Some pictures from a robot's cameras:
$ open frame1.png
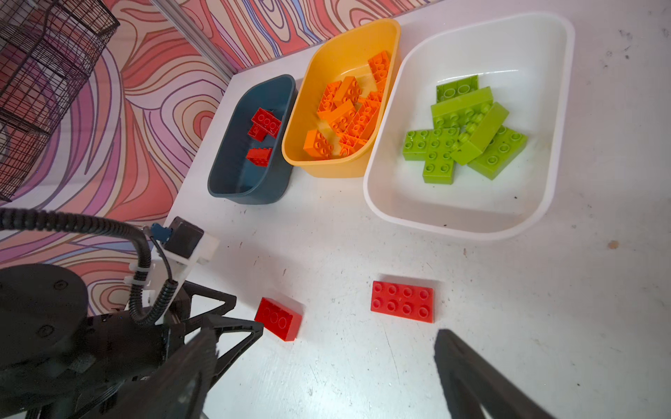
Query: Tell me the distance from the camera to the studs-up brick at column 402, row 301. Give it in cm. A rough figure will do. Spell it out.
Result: Twenty-five centimetres
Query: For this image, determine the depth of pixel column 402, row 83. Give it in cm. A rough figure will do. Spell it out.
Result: Thirty-one centimetres
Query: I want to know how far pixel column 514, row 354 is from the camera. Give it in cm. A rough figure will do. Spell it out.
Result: Twenty-one centimetres
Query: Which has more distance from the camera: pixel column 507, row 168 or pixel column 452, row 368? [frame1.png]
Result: Pixel column 507, row 168
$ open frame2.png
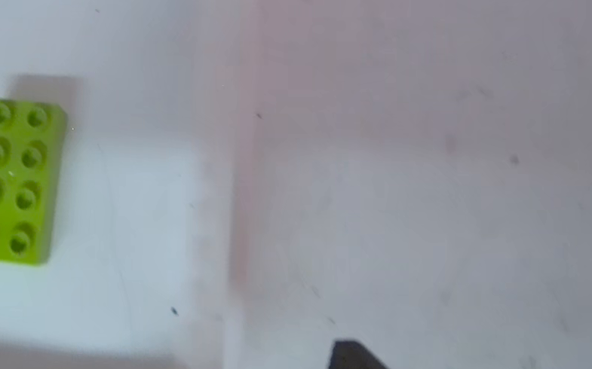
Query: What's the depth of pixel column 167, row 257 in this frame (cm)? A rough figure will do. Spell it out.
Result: Twenty-two centimetres
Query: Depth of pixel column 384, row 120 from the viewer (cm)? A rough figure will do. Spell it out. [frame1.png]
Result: Twenty-nine centimetres
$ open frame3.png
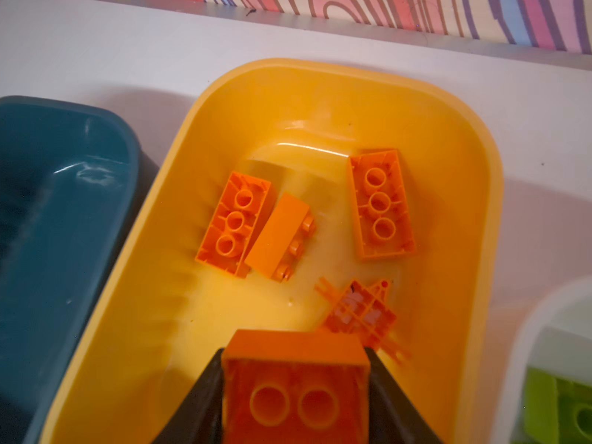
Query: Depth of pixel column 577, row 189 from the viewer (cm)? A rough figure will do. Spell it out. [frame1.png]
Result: Twenty-three centimetres
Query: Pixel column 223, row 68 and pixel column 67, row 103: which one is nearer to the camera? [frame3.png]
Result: Pixel column 67, row 103
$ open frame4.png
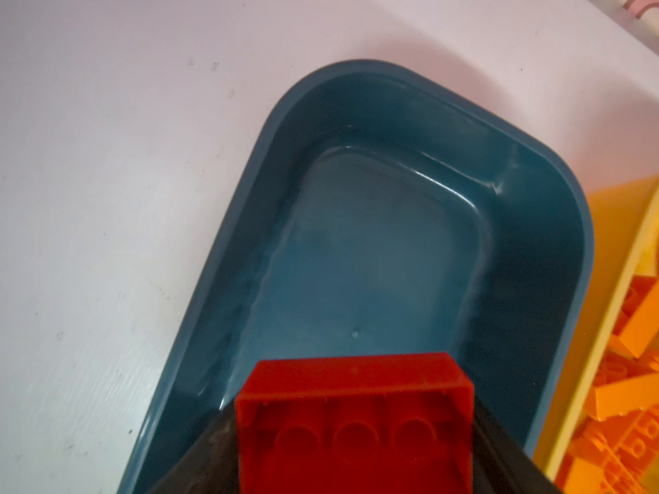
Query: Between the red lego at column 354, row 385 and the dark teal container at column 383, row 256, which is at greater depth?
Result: The dark teal container
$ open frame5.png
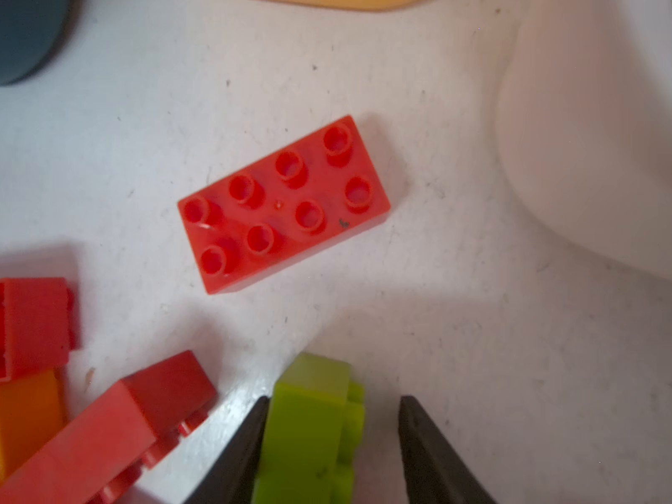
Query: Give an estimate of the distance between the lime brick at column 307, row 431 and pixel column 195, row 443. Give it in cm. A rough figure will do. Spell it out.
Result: Six centimetres
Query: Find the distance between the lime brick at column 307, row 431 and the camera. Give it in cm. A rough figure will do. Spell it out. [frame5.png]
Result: Seven centimetres
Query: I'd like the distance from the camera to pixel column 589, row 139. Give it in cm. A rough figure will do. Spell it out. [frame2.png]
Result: Twenty-seven centimetres
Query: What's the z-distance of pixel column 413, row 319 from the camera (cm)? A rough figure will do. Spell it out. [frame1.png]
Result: Twenty-four centimetres
